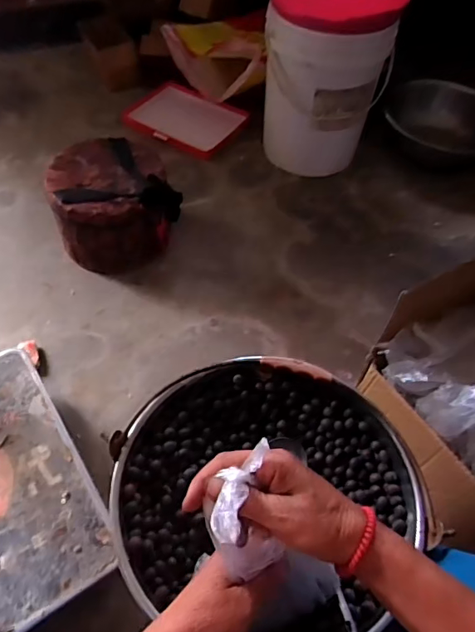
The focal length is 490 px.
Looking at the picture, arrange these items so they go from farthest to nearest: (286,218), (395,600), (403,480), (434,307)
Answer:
1. (286,218)
2. (434,307)
3. (403,480)
4. (395,600)

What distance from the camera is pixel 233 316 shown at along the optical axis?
1.065 meters

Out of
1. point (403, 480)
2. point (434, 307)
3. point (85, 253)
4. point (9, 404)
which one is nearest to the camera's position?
point (403, 480)

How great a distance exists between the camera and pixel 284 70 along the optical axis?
114.7 cm

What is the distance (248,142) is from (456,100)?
56.9 cm

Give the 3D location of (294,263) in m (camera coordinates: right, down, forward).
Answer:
(0.136, -0.126, 1.171)

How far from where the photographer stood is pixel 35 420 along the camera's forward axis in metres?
0.781

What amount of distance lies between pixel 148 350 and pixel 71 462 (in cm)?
28.5

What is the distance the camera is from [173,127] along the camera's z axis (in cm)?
138.1

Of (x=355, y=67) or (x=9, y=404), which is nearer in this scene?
(x=9, y=404)

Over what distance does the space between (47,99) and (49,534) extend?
1272mm

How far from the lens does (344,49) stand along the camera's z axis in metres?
1.070

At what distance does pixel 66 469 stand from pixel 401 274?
0.821 metres

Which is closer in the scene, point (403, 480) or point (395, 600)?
point (395, 600)

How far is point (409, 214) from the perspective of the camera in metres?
1.319

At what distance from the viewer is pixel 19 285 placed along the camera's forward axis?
42.03 inches

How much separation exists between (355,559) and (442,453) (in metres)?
0.404

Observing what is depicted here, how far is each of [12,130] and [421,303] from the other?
1.235 m

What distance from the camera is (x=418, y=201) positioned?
4.257ft

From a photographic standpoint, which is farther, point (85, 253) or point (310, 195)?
point (310, 195)

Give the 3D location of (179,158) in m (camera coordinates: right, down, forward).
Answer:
(-0.154, -0.422, 1.303)

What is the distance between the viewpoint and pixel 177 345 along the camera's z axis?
99.1cm

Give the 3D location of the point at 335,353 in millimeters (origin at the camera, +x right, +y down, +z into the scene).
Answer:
(202, 77, 1002)
